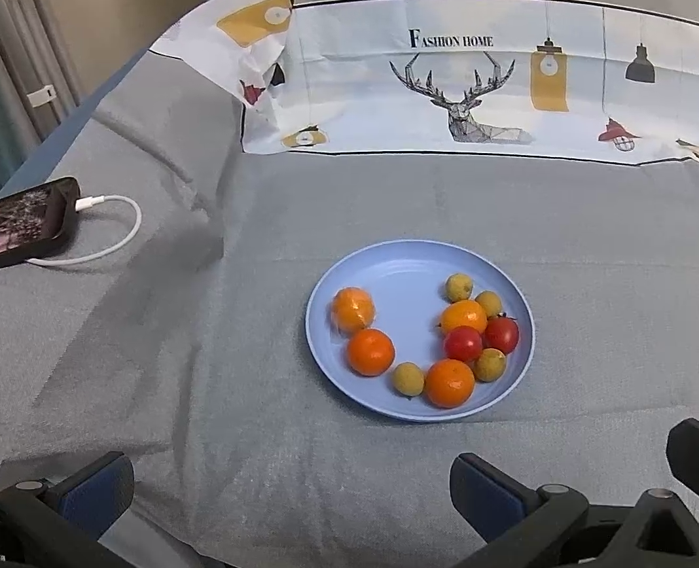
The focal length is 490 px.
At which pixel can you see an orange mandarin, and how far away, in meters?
(370, 352), 0.380 meters

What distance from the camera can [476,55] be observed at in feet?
2.202

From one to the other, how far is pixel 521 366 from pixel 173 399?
0.274 m

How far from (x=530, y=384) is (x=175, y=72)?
481 mm

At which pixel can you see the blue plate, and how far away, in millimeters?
[362,269], 462 millimeters

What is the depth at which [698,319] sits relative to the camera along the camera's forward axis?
1.369 feet

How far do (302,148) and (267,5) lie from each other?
21.8 cm

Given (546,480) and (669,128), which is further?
(669,128)

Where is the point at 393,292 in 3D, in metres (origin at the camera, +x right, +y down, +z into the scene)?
(0.041, 0.008, 0.450)

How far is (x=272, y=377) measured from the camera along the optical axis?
1.305ft

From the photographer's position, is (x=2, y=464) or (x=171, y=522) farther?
(x=171, y=522)

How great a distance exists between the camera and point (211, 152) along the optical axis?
47.1cm

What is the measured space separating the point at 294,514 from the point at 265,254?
0.915 ft

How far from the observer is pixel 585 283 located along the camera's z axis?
0.461 meters

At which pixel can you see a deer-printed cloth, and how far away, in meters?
[506, 92], 0.699 meters

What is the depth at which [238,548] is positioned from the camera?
29.8cm

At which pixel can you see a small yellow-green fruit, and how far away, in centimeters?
(408, 378), 36.9 centimeters

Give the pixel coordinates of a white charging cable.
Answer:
(138,217)

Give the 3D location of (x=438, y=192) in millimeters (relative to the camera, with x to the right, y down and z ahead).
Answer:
(107, -110, 570)

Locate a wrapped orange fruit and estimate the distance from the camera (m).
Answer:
(353, 309), 0.405 m

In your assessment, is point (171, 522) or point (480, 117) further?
point (480, 117)

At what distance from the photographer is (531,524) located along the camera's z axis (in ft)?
0.256

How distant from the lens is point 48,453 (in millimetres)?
228
